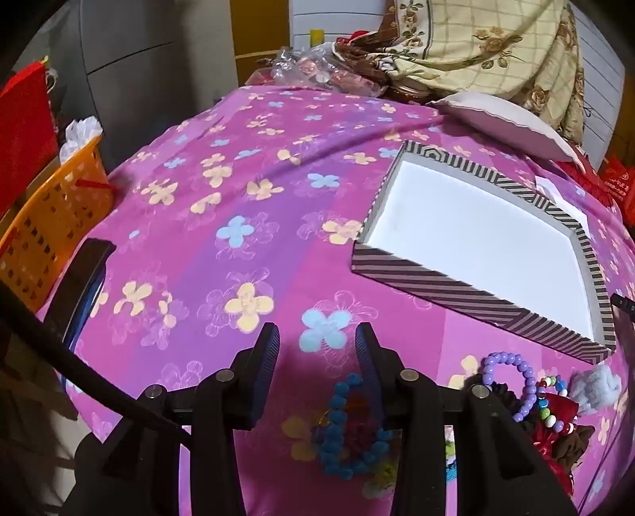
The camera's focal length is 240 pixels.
In camera coordinates, point (243, 106) has a depth of 49.3 cm.
Looking through the camera, point (372, 74) is about 63.3 cm away.
Looking through the camera, point (467, 137) is about 42.8 cm away.
The image puts point (281, 343) at a depth of 16.8 cm.
